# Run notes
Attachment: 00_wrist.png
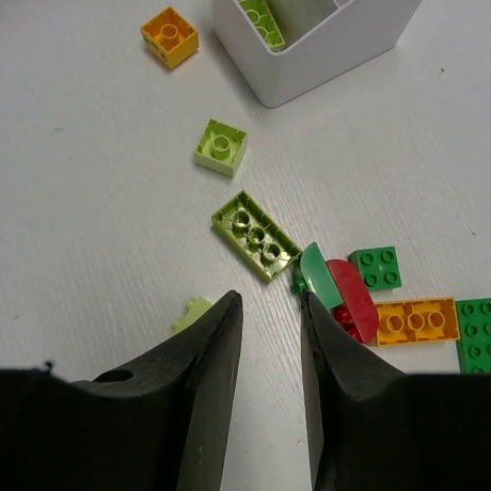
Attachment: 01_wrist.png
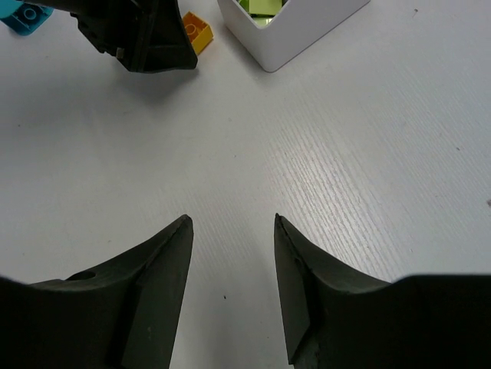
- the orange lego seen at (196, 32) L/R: Left
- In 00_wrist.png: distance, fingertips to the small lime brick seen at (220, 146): 8.3 inches
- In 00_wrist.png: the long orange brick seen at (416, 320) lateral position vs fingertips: 4.0 inches right
